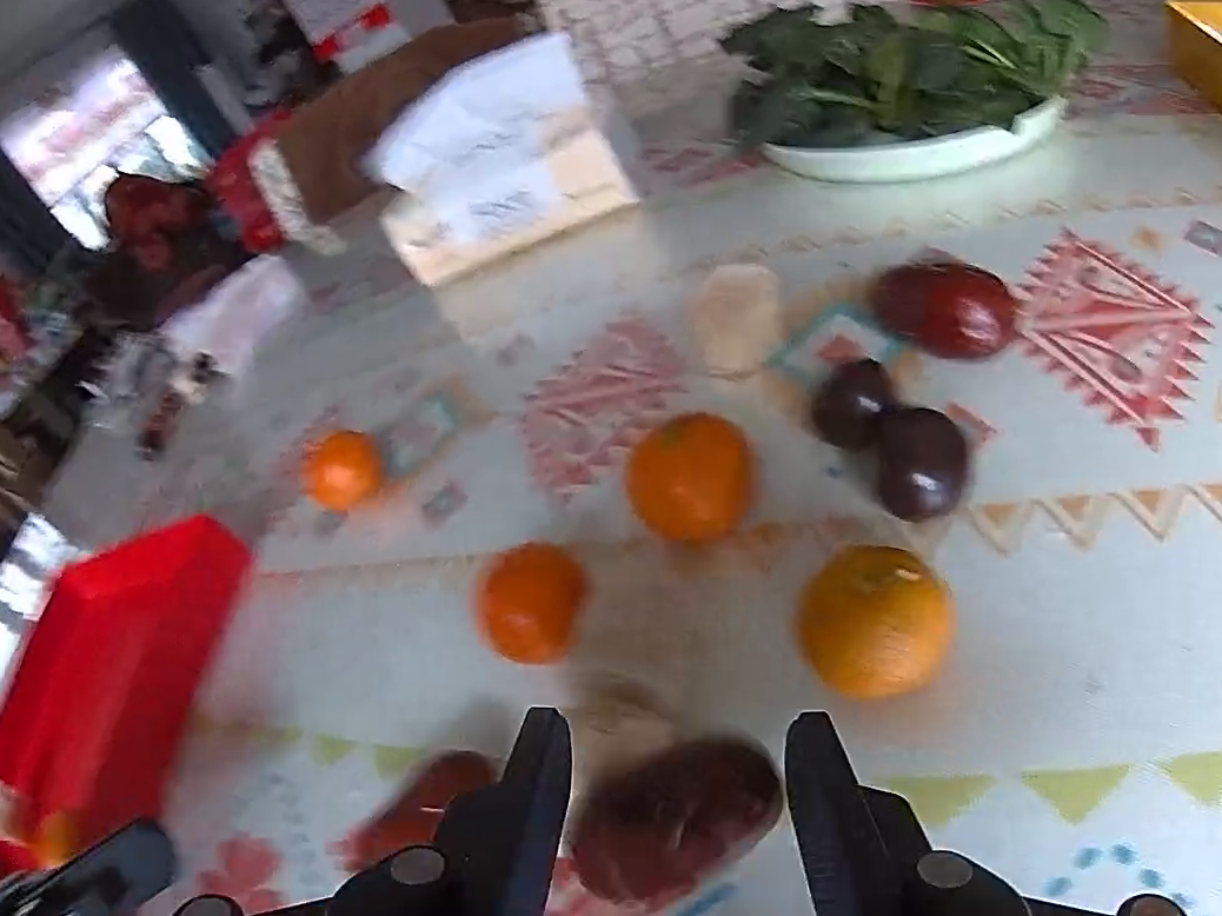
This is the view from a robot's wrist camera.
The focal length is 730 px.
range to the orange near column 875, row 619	5 in
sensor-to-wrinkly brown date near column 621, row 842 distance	5 in
